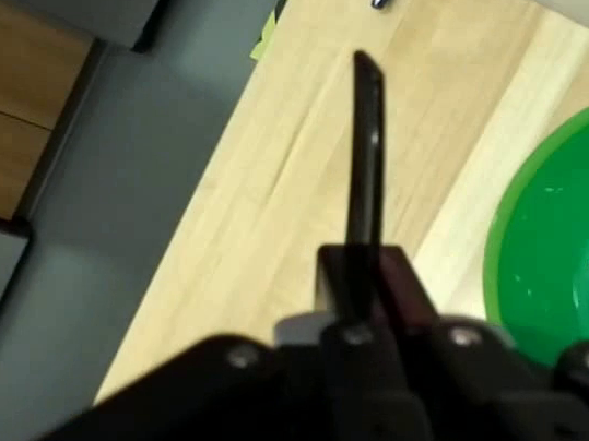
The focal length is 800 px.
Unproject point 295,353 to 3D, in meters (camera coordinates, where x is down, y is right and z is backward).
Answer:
(0.022, 0.000, -0.131)

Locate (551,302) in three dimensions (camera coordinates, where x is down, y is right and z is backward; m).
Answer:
(0.030, 0.094, -0.305)

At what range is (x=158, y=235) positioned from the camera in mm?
2214

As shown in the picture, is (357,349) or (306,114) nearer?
(357,349)

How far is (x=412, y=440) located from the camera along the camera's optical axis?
0.314 feet

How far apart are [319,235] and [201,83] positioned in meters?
1.86

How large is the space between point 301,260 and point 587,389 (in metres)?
0.32

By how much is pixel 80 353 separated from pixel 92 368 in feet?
0.28

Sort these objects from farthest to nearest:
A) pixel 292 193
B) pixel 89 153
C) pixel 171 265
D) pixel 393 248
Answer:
pixel 89 153, pixel 171 265, pixel 292 193, pixel 393 248

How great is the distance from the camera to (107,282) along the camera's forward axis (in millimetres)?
2342

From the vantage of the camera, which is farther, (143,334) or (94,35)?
(94,35)

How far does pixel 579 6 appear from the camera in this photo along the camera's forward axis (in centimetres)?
36.2

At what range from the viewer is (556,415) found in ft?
0.34

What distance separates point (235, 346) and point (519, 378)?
0.04 meters

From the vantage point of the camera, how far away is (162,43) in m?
2.43

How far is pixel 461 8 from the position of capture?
408mm

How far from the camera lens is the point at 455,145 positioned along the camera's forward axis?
0.39m

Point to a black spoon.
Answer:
[367,158]
